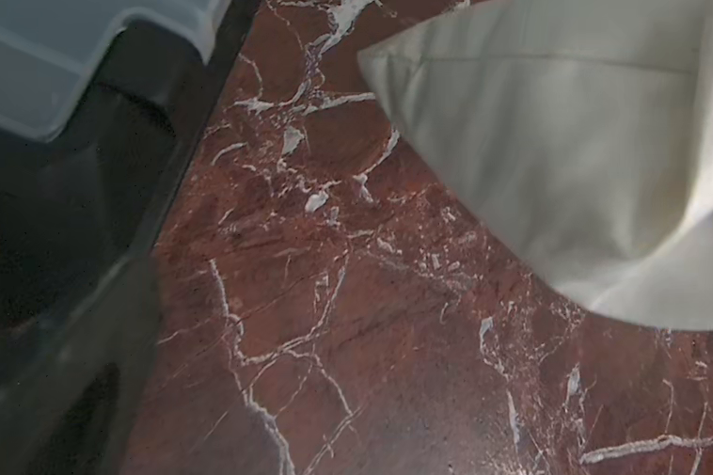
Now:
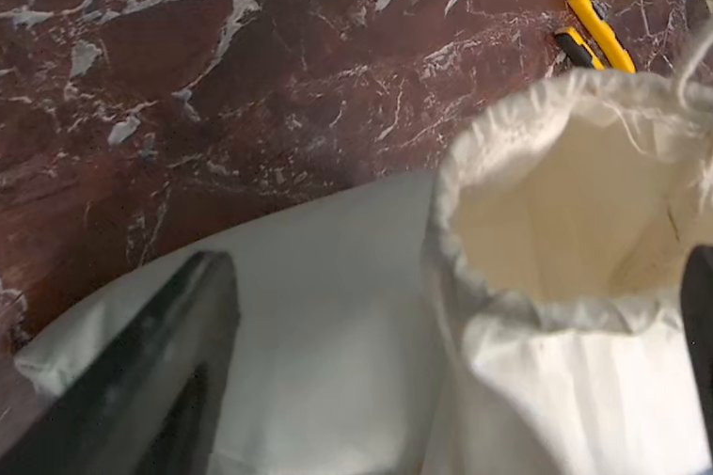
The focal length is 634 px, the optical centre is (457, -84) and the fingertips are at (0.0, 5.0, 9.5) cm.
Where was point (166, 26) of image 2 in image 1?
[350, 121]
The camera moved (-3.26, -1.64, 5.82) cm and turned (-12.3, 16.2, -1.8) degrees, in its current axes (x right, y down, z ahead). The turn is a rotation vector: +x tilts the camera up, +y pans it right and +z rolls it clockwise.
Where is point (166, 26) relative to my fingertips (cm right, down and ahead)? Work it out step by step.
Same point in image 1: (350, 121)
Lens distortion: small, but non-square pixels can throw off triangulation
Depth by eye ≈ 27.9 cm
Right of the camera ≈ -12.8 cm
Down from the camera ≈ 4.6 cm
From the fingertips = (right, down, depth) - fingertips = (-12.8, 4.6, 27.9) - (0.0, 5.0, 9.5) = (-12.8, -0.4, 18.4) cm
Between the fingers? no
